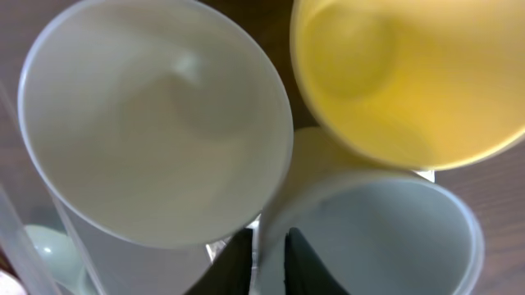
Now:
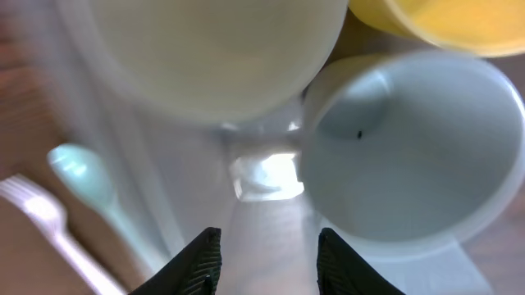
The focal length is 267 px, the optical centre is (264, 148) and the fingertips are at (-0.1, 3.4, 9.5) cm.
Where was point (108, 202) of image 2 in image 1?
[75, 279]
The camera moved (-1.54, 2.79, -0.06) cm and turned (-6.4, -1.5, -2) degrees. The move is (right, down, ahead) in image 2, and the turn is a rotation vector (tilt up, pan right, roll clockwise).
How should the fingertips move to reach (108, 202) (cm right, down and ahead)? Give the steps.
In image 1: (75, 279)
Lens distortion: small
Corrected for the turn = (75, 279) rotated by (6.4, 1.5, 2) degrees = (90, 236)
Shift in y = 236 - 202 = 34 px
Pixels from centre = 236 - 148 = 88 px
Depth = (focal length × move down - pixels from centre × move ahead) / shift = (267 × 2.79 - 88 × (-0.06)) / 34 = (744.93 - (-5.28)) / 34 = 750.21 / 34 = 22.1 cm
Right of the camera ≈ -13.0 cm
Down from the camera ≈ 4.6 cm
Offset = (right, down, depth) - fingertips = (-13.0, 4.6, 22.1) - (-0.1, 3.4, 9.5) = (-12.9, 1.2, 12.6) cm
Between the fingers? no
